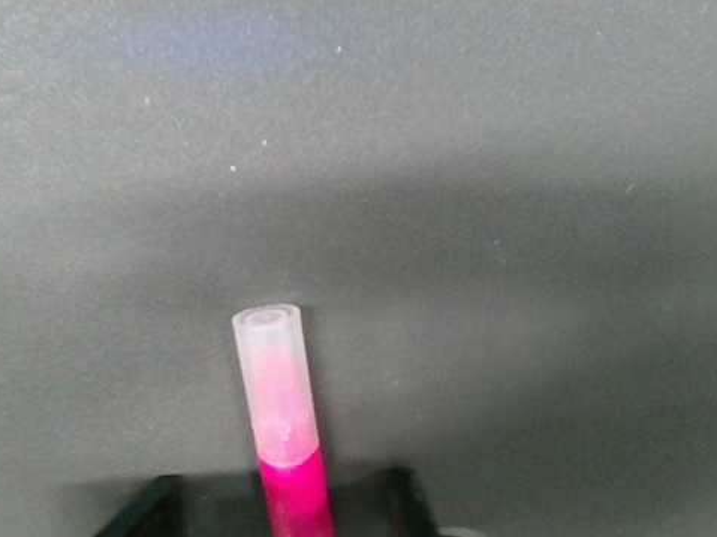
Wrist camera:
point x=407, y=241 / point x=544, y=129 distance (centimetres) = 3.8
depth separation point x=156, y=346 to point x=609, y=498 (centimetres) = 2.6
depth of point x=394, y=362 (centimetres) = 14.1
